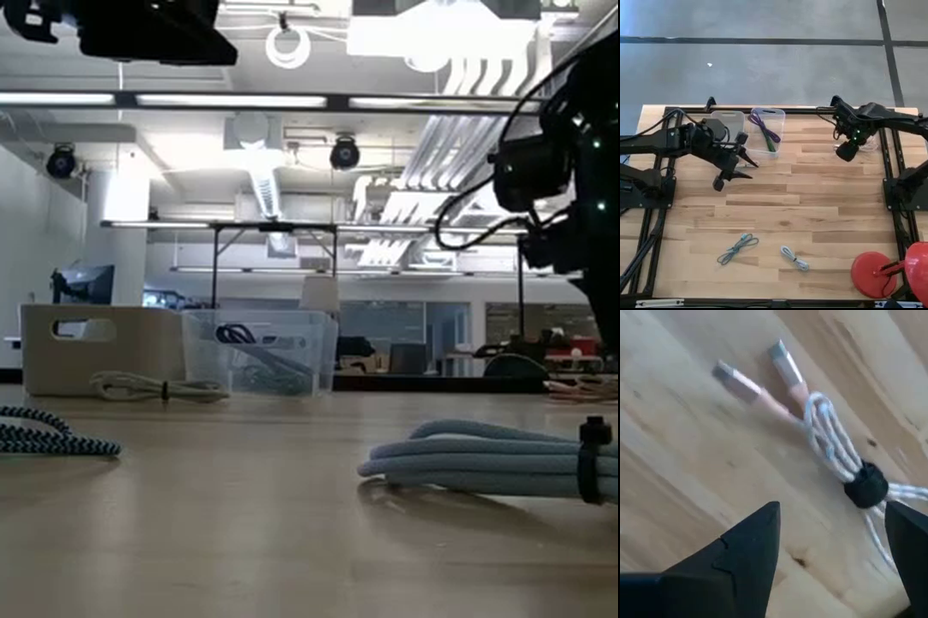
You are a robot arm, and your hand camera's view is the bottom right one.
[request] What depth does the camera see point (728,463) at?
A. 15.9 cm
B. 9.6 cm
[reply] A
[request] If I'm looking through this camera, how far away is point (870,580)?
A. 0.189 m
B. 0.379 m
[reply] A
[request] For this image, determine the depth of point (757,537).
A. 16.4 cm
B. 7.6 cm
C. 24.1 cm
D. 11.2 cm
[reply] B
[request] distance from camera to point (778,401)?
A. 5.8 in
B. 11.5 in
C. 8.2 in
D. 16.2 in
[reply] A
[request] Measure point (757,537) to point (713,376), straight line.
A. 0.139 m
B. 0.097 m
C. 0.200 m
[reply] B
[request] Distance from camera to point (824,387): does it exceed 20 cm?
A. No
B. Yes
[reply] A
